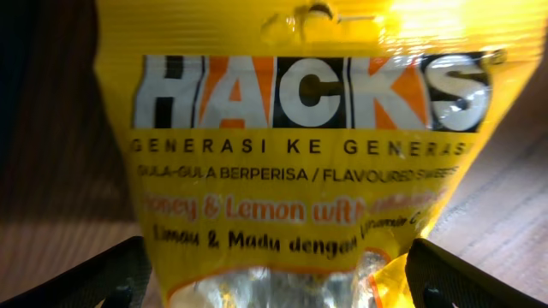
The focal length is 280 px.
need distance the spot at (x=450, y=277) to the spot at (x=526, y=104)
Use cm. around 6.3 cm
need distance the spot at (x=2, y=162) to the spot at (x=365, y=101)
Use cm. around 12.0 cm
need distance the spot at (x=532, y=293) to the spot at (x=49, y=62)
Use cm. around 20.9 cm
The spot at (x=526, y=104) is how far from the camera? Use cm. around 8.9 cm
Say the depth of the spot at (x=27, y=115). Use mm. around 89 mm
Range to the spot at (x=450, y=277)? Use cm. around 7.1 cm
